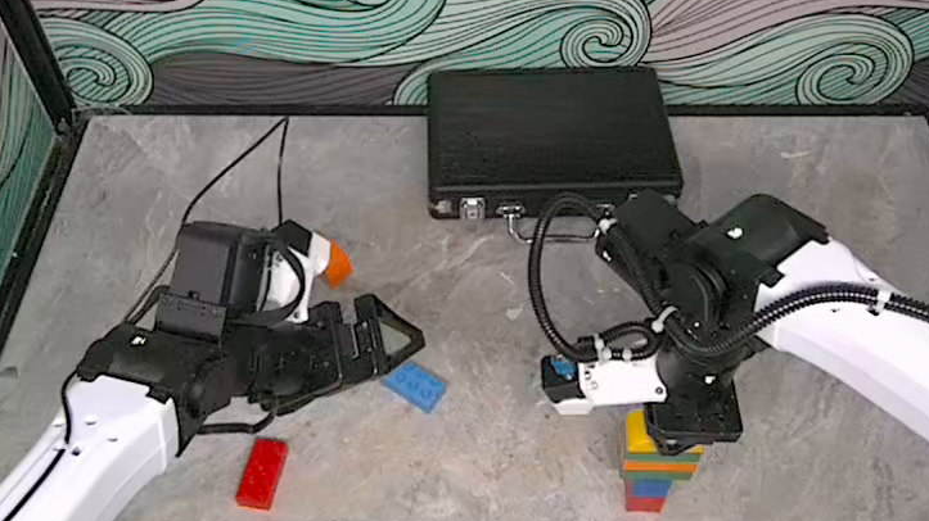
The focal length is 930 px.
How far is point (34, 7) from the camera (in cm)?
115.5
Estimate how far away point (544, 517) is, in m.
0.890
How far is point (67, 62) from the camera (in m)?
1.217
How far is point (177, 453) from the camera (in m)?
0.585
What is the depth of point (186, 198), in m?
1.147
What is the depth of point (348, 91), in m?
1.257
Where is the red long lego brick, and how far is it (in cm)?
(267, 458), 90.9 cm
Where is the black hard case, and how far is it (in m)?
(495, 141), 1.134 m
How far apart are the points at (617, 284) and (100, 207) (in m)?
0.722
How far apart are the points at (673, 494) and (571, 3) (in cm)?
59.0
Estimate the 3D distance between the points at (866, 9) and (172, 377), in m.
0.967
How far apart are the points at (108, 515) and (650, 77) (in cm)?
88.2
